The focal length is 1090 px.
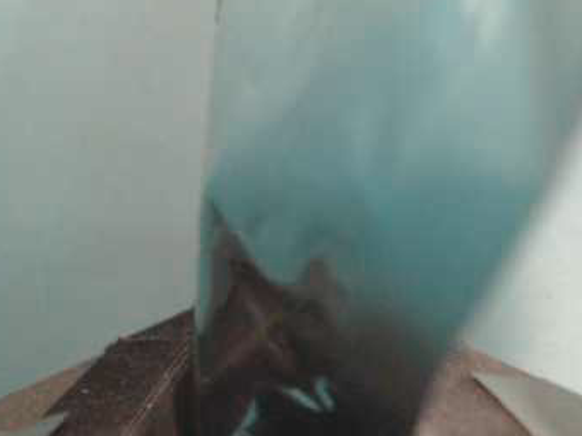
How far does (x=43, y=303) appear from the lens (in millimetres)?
158

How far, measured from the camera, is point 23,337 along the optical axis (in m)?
0.15

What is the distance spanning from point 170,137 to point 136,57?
1.8 centimetres

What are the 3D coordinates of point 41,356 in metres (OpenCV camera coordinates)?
(-0.035, 0.020, 0.153)

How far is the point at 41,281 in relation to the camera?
0.527 feet

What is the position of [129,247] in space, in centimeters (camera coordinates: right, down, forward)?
(-2.5, 0.4, 16.6)

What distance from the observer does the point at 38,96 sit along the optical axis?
0.18 meters

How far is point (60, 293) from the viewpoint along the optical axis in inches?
6.29

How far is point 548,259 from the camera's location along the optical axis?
0.18m

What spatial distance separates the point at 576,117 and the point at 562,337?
4.8cm

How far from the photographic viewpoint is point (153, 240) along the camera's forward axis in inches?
6.59

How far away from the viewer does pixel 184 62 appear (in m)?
0.19

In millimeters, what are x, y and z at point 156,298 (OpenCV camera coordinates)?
(-20, 12, 162)

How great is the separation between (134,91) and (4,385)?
5.7 centimetres

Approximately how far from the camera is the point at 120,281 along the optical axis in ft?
0.53

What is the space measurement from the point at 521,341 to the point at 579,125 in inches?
1.76

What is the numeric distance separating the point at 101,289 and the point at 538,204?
77 mm

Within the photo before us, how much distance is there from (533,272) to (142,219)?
0.210ft
